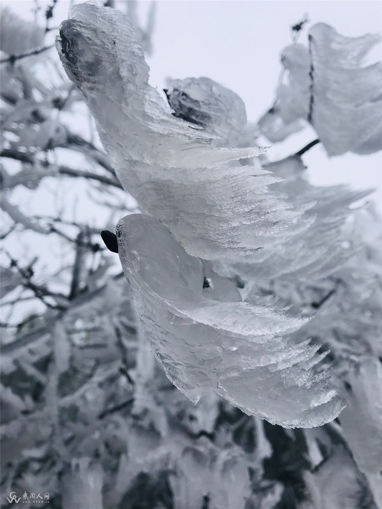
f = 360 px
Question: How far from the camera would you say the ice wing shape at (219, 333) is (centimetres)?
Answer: 12.9 centimetres

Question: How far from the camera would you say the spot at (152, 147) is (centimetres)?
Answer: 14.0 centimetres

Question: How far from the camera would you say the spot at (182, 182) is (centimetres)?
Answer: 13.5 centimetres

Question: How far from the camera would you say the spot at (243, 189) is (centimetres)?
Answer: 13.3 centimetres

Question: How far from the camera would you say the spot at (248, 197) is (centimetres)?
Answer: 13.4 centimetres

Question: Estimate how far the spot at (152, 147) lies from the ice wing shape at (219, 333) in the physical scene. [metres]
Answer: 0.074 metres

